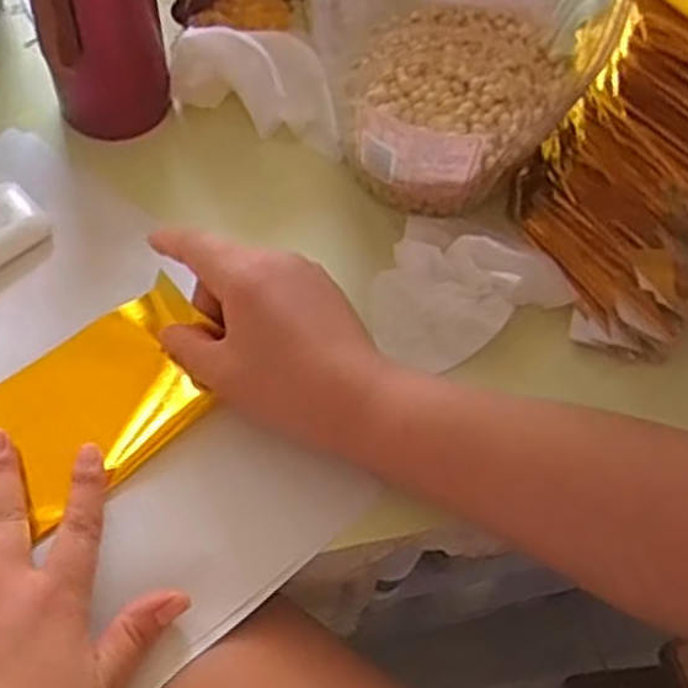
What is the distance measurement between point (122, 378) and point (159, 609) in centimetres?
12.8

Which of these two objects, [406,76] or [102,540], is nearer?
[102,540]

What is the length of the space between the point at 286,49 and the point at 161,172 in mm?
102

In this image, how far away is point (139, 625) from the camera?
1.189 feet

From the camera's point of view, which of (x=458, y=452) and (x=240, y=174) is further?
(x=240, y=174)

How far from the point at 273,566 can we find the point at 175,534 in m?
0.052

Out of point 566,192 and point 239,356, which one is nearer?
point 239,356

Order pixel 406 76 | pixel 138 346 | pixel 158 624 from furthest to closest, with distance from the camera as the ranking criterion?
1. pixel 406 76
2. pixel 138 346
3. pixel 158 624

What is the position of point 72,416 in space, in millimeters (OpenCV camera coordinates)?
(-141, 38, 426)

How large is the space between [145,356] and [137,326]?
18 mm

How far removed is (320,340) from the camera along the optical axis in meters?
0.388

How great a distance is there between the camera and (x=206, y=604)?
0.387 m

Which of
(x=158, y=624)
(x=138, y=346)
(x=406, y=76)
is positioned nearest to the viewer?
(x=158, y=624)

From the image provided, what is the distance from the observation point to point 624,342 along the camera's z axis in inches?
18.30

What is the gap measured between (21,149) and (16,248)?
7.7cm

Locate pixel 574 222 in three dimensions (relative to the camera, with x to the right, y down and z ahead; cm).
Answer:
(12.6, -6.5, 48.9)

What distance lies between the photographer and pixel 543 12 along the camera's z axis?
50.5cm

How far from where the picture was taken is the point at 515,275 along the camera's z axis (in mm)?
464

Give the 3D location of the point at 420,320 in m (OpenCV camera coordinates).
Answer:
(0.040, -0.011, 0.464)

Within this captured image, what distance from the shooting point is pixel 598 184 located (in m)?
0.475

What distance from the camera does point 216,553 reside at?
401 millimetres

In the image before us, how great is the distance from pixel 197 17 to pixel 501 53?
185 millimetres

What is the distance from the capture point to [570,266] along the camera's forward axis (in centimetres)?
49.5
